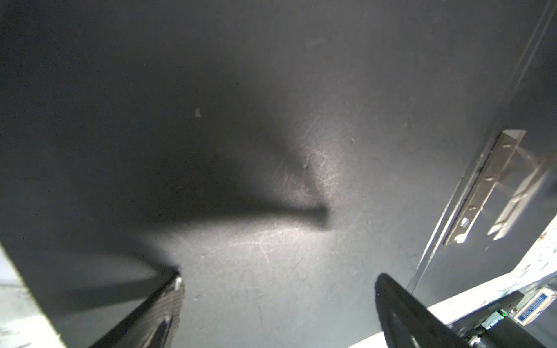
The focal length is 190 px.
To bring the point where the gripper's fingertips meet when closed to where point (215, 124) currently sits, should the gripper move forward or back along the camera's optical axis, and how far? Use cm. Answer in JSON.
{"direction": "back", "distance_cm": 2.5}

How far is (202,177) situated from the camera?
75 millimetres

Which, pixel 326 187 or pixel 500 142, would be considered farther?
pixel 500 142

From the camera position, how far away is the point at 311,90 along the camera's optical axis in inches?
2.95

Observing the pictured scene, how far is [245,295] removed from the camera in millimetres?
110

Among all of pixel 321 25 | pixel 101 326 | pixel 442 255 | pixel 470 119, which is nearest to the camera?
pixel 321 25

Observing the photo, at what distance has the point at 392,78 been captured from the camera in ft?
0.28

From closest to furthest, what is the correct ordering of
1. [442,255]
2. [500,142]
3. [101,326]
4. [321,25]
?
[321,25] → [101,326] → [500,142] → [442,255]

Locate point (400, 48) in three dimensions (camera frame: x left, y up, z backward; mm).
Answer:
(-50, 48, -80)

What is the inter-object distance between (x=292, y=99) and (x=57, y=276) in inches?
4.22

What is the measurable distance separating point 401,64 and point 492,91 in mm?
74

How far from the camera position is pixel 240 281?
0.343ft

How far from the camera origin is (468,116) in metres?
0.11

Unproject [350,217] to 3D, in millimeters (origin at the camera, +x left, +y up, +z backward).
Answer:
(-41, -23, -113)

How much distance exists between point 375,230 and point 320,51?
10.6 cm

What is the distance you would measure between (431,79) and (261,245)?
110 millimetres

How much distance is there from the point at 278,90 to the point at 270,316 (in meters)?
0.13

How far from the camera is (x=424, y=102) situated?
96mm

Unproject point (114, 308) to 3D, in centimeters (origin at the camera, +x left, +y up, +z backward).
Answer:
(7.3, -5.5, -8.6)

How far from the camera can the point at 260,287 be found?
112 millimetres

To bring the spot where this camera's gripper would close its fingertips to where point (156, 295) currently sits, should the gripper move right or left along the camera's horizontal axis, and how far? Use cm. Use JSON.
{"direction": "left", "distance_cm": 4.8}

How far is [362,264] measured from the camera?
5.40 inches

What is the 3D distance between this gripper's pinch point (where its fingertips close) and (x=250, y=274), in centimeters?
1.8

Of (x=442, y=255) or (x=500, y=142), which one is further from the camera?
(x=442, y=255)

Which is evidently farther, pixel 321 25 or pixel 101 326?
pixel 101 326

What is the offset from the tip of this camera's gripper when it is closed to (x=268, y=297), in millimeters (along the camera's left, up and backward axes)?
(5, -19, -24)

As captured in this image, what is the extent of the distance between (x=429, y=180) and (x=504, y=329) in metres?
0.42
